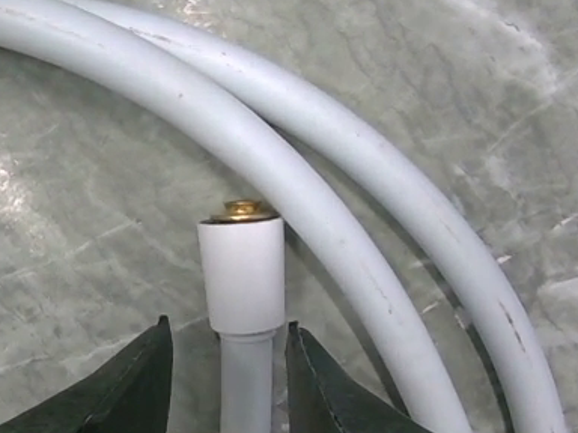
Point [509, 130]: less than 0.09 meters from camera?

nope

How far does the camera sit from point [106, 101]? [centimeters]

15.9 centimeters

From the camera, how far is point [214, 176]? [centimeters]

16.4 centimeters

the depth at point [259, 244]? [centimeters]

14.7 centimeters

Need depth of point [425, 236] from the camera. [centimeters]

16.1 centimeters

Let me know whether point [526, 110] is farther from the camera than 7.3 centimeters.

yep

